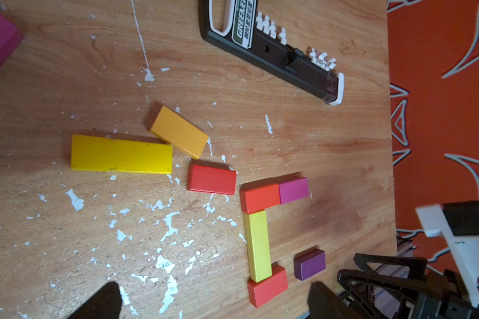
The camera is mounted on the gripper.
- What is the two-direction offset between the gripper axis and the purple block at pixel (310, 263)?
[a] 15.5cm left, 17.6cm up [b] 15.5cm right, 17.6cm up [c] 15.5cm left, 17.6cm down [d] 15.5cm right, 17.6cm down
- [d]
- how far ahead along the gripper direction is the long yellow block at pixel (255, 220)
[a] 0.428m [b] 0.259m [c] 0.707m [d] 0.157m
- [d]
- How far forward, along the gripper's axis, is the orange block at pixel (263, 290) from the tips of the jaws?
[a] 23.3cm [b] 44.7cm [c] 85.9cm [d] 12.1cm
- [d]
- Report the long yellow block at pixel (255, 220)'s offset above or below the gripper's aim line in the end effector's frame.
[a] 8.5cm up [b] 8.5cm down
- [b]
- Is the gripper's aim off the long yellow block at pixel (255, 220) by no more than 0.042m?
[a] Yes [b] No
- [b]
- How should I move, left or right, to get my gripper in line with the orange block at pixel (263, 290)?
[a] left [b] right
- [b]
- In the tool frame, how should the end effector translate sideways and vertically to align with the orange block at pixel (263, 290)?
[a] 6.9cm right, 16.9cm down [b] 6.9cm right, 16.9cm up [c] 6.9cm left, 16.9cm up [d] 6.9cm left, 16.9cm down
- [a]
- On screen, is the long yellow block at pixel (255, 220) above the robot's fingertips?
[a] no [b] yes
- [b]
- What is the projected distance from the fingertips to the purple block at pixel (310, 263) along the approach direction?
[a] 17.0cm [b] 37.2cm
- [a]
